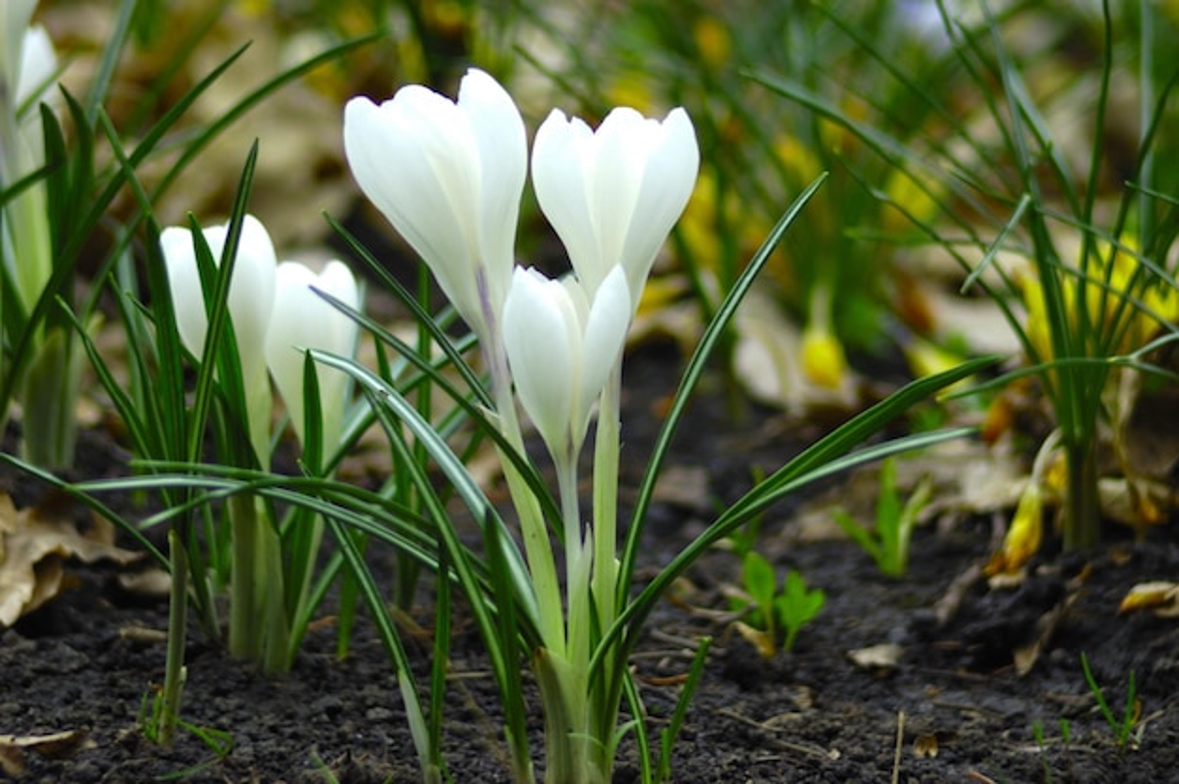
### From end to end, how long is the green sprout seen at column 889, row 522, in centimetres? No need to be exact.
3 cm

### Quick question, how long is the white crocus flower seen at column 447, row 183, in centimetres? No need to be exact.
4 cm

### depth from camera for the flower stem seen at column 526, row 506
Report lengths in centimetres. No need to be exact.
40 cm

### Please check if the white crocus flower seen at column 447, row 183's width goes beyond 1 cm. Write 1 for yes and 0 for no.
1

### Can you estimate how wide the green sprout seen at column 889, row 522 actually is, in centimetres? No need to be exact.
2 cm

